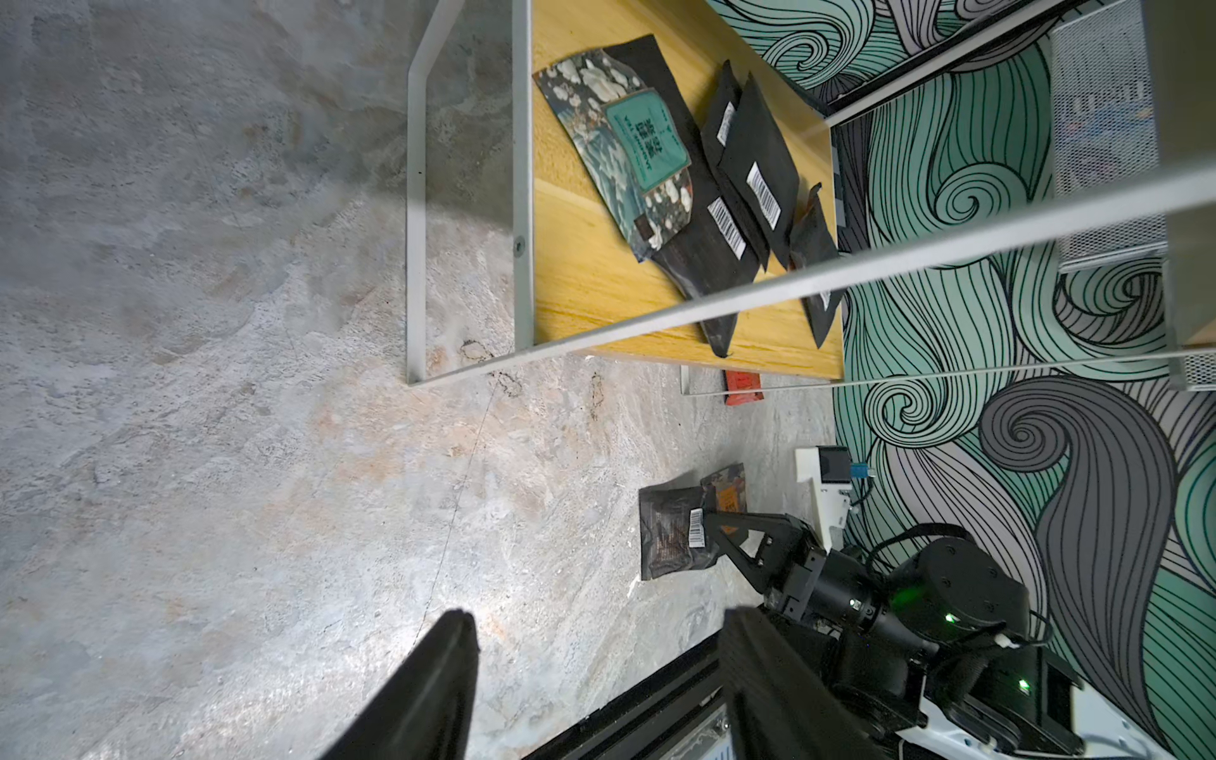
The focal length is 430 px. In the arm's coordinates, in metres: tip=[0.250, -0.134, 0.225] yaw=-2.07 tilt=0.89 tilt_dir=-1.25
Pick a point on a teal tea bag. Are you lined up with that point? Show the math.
Teal tea bag: at (631, 144)
Going straight down, the gripper lands at: (371, 515)
Offset right in the picture ≈ 0.054 m
Offset up in the picture ≈ 0.158 m
Picture right, in the arm's axes = (cos(yaw), sin(yaw)) = (cos(-2.07), sin(-2.07)) = (-0.479, -0.878)
Picture up, in the arm's axes = (-sin(yaw), cos(yaw)) = (0.878, -0.479)
Move = offset right × picture right + offset up × picture up = 0.054 × (-0.479, -0.878) + 0.158 × (0.878, -0.479) = (0.113, -0.123) m
New position = tip + move = (0.250, -0.134) + (0.113, -0.123) = (0.363, -0.257) m
Distance to move = √(0.113² + (-0.123)²) = 0.167 m
Lined up (within 0.02 m)? 0.167 ≥ 0.02, so no
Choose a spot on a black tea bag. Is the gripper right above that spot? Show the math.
Black tea bag: at (669, 546)
Going straight down, the gripper lands at: (371, 515)
Offset right in the picture ≈ 0.274 m
Offset up in the picture ≈ -0.055 m
Picture right, in the arm's axes = (cos(yaw), sin(yaw)) = (cos(-2.07), sin(-2.07)) = (-0.479, -0.878)
Picture up, in the arm's axes = (-sin(yaw), cos(yaw)) = (0.878, -0.479)
Move = offset right × picture right + offset up × picture up = 0.274 × (-0.479, -0.878) + (-0.055) × (0.878, -0.479) = (-0.180, -0.214) m
New position = tip + move = (0.250, -0.134) + (-0.180, -0.214) = (0.070, -0.348) m
Distance to move = √((-0.180)² + (-0.214)²) = 0.280 m
Lined up (within 0.02 m)? 0.280 ≥ 0.02, so no
